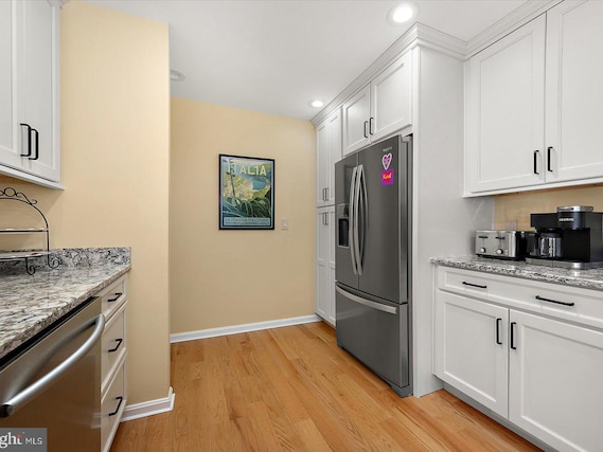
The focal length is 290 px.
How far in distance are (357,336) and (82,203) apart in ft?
6.85

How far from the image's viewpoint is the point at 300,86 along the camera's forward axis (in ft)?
8.74

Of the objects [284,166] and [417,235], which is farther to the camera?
[284,166]

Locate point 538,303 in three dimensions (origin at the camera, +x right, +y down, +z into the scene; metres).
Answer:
(1.16, 0.38, 1.35)

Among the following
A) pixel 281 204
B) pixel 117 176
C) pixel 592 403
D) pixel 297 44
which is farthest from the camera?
pixel 281 204

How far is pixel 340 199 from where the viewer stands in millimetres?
2589

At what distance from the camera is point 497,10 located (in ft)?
5.44

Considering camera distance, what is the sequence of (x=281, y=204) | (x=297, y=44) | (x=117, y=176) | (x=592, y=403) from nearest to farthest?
(x=592, y=403) < (x=117, y=176) < (x=297, y=44) < (x=281, y=204)

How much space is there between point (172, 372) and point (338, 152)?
2442 millimetres

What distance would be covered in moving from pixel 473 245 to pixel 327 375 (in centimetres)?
147

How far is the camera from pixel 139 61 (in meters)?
1.77

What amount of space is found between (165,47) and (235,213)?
1.66m

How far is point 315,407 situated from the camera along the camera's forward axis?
6.00ft

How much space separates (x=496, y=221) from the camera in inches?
84.0

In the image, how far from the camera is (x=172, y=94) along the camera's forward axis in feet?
9.54

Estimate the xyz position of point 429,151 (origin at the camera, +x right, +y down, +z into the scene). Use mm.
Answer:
(871, -501, 1903)

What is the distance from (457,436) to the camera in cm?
152

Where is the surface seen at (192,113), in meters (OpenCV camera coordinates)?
(-1.11, -1.16, 3.00)

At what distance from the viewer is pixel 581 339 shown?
1.19m

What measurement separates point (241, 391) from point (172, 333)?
1.26 m

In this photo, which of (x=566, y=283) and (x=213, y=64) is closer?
(x=566, y=283)

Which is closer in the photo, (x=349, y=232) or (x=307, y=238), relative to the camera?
(x=349, y=232)

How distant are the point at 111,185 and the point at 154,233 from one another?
1.17 feet
